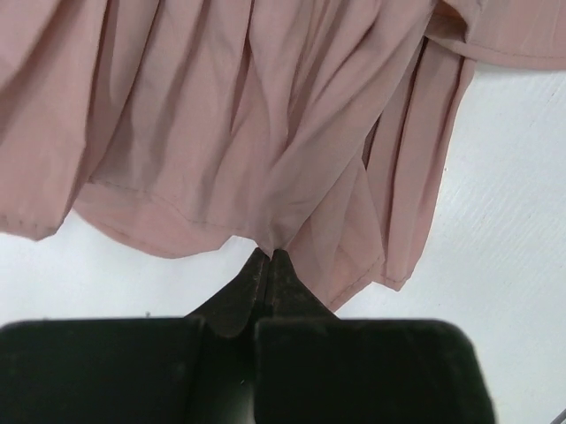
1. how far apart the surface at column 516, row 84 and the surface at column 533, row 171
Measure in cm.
4.5 cm
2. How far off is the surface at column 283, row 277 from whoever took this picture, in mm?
105 mm
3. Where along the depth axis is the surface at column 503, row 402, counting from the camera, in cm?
22.2 cm
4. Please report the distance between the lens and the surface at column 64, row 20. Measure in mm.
149 mm
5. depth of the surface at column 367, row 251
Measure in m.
0.183 m
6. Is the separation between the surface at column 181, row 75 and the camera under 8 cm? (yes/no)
no
